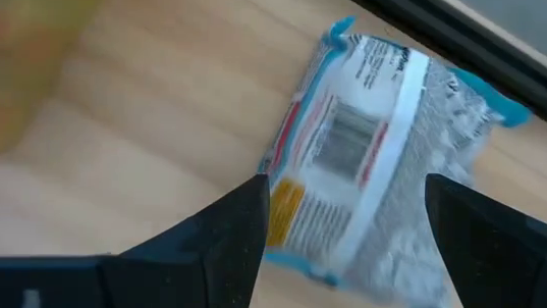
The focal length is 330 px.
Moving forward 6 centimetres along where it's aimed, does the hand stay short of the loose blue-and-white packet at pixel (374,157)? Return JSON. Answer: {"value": false}
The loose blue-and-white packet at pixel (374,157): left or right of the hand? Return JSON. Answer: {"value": "right"}
